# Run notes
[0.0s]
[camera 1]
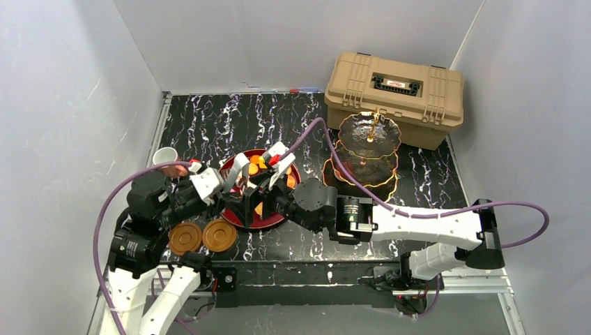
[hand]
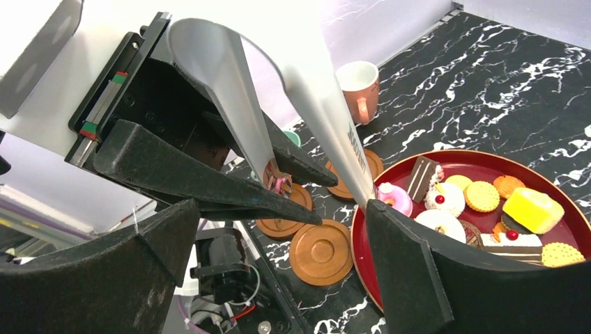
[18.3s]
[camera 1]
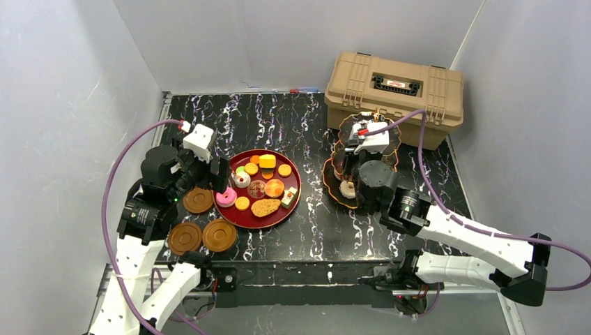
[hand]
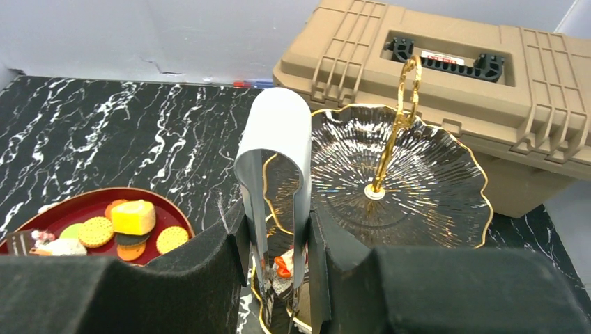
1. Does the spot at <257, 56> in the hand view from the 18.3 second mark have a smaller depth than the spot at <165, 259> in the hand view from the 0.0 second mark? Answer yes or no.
no
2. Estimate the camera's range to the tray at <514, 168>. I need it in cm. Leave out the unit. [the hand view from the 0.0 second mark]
45.3
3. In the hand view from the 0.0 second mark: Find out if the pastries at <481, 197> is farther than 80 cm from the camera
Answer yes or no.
no
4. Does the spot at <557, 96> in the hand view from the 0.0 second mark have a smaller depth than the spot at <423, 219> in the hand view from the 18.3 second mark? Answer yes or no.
no
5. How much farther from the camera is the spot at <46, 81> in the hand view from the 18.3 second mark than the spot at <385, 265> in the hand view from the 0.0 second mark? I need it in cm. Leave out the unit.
57.8
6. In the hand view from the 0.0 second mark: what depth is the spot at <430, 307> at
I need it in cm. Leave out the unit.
8.0
